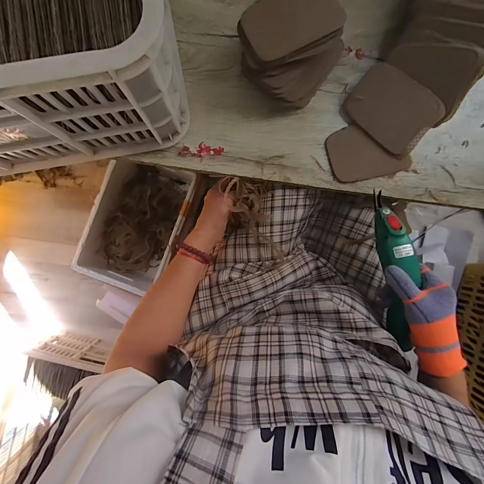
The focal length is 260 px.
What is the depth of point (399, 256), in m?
0.364
